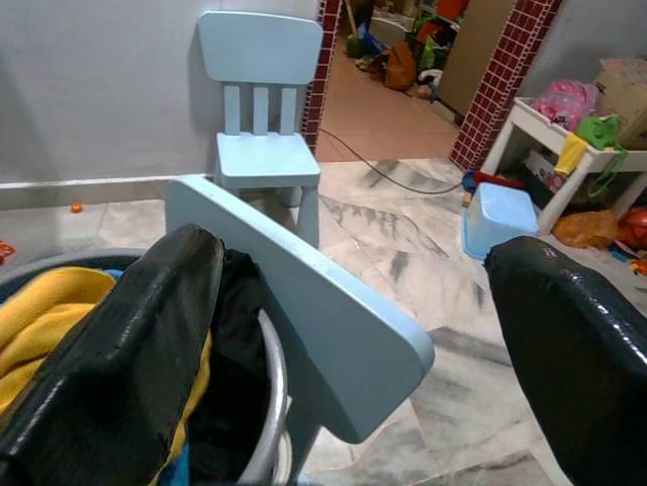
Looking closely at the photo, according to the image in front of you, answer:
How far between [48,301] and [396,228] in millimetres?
1328

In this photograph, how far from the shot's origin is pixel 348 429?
1.467 feet

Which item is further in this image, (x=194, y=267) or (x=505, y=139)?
(x=505, y=139)

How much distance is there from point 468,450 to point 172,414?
1059 millimetres

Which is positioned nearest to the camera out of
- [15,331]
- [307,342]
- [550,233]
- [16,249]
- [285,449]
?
[15,331]

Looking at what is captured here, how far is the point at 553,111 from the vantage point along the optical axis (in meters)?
1.59

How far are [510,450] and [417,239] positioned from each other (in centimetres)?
73.2

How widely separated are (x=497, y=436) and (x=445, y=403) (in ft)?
0.45

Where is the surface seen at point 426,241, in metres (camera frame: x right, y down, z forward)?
(0.376, 0.005, 1.499)

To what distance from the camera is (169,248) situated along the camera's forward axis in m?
0.08

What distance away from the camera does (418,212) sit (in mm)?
1627

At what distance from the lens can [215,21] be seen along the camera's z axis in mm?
1146

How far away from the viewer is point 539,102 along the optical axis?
164.9 cm

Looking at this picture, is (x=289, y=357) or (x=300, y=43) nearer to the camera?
(x=289, y=357)

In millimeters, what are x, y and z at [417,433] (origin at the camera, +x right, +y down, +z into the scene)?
(222, 453, 966)

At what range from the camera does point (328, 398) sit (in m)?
0.45

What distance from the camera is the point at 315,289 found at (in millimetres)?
415

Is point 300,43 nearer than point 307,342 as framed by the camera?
No

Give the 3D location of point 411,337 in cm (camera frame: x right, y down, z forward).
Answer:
(8.0, 8.7, 37.0)

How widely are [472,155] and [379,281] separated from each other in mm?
927

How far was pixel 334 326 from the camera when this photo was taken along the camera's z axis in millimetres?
415

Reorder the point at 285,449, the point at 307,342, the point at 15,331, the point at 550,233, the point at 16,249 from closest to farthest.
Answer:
1. the point at 15,331
2. the point at 285,449
3. the point at 307,342
4. the point at 16,249
5. the point at 550,233

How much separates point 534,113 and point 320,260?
157.4cm
